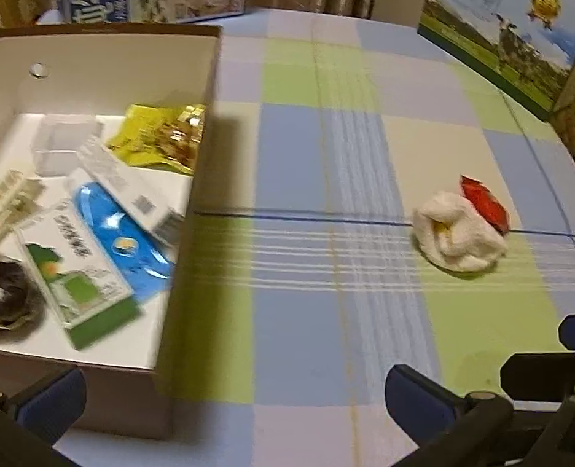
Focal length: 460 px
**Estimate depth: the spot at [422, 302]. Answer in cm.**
36.9 cm

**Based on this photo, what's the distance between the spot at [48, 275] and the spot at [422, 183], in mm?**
366 mm

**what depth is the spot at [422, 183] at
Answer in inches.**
18.3 in

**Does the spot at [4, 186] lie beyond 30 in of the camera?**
No

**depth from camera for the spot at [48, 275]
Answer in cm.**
29.5 cm

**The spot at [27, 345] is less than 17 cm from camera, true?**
No

